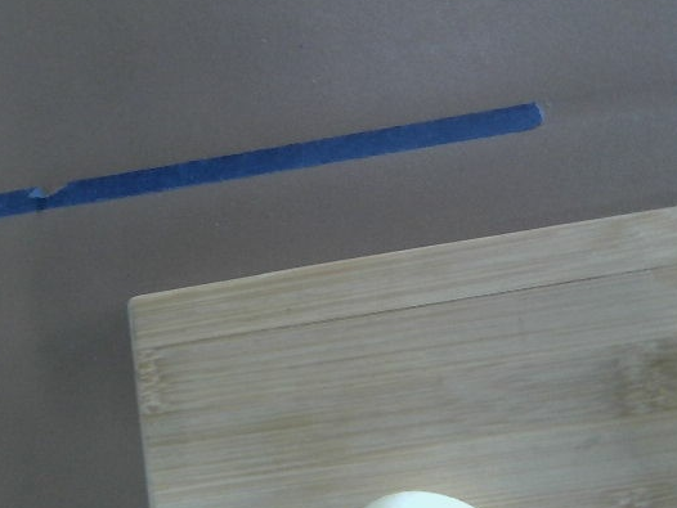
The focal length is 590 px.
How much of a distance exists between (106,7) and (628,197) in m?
0.22

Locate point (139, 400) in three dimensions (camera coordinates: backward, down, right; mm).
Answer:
(-211, 52, -71)

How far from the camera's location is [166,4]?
9.54 inches

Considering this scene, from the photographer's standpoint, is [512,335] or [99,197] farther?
[99,197]

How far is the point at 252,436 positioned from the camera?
206 mm

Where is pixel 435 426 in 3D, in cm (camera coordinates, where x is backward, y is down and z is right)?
(-20.2, 5.8, 3.3)

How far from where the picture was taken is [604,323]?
0.20m

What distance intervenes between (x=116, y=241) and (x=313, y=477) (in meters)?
0.12

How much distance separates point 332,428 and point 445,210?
0.09m

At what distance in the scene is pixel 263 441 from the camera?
205mm

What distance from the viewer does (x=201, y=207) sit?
23.3 cm

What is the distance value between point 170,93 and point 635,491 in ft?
0.73

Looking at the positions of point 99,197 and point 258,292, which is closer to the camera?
point 258,292

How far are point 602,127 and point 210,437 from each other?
7.18 inches

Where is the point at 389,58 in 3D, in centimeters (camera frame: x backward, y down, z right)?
(-23.3, -7.6, 2.0)

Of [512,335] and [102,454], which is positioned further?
[102,454]

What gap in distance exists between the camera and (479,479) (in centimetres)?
19.9

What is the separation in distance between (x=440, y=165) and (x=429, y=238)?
1.12 inches

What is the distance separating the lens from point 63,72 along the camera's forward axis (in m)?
0.24

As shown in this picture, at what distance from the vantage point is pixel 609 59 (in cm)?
22.7

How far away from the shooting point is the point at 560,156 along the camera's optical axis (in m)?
0.23
